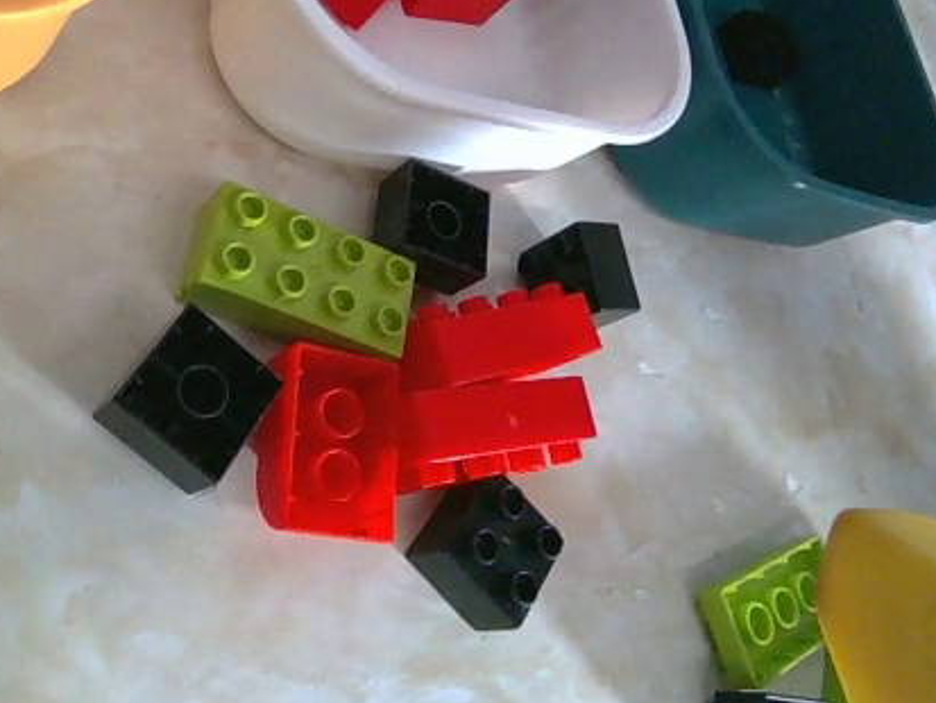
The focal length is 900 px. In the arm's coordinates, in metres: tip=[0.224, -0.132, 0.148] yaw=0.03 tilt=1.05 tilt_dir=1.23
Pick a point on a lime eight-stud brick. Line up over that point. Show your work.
Lime eight-stud brick: pixel (300, 268)
Where the gripper would land: (43, 623)
Offset right in the image ≈ 0.048 m
Offset up in the image ≈ 0.090 m
Image right, in the arm's axes = (cos(yaw), sin(yaw)) = (cos(0.03), sin(0.03)) = (1.000, 0.030)
Image up, in the arm's axes = (-sin(yaw), cos(yaw)) = (-0.030, 1.000)
Move = offset right × image right + offset up × image up = 0.048 × (1.000, 0.030) + 0.090 × (-0.030, 1.000) = (0.045, 0.091) m
Target = tip + move = (0.224, -0.132) + (0.045, 0.091) = (0.269, -0.041) m
Distance to move = √(0.045² + 0.091²) = 0.102 m
Already lined up (within 0.02 m)? 0.102 ≥ 0.02, so no
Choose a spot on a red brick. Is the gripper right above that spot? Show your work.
Red brick: pixel (329, 438)
Where the gripper would land: (43, 623)
Offset right in the image ≈ 0.060 m
Offset up in the image ≈ 0.045 m
Image right, in the arm's axes = (cos(yaw), sin(yaw)) = (cos(0.03), sin(0.03)) = (1.000, 0.030)
Image up, in the arm's axes = (-sin(yaw), cos(yaw)) = (-0.030, 1.000)
Move = offset right × image right + offset up × image up = 0.060 × (1.000, 0.030) + 0.045 × (-0.030, 1.000) = (0.059, 0.047) m
Target = tip + move = (0.224, -0.132) + (0.059, 0.047) = (0.283, -0.085) m
Distance to move = √(0.059² + 0.047²) = 0.075 m
Lined up (within 0.02 m)? 0.075 ≥ 0.02, so no
